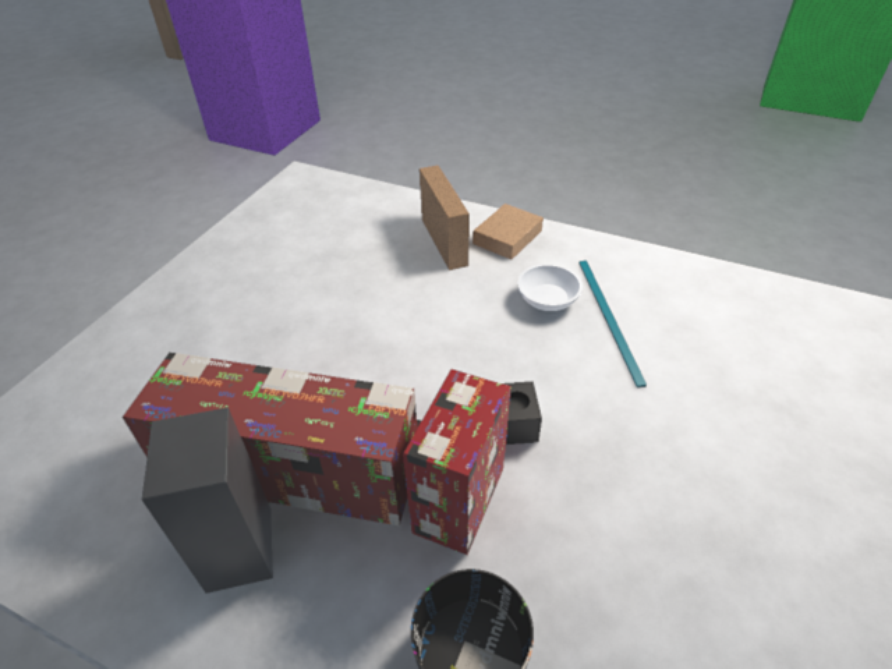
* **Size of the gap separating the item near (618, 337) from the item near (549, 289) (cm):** 2.9 centimeters
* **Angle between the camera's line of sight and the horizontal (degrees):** 44 deg
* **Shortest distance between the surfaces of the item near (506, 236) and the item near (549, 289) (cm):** 5.7 centimeters
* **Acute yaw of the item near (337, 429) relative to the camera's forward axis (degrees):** 77 deg
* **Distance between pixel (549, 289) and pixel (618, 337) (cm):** 11.9 centimeters
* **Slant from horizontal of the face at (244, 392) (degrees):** 0 deg
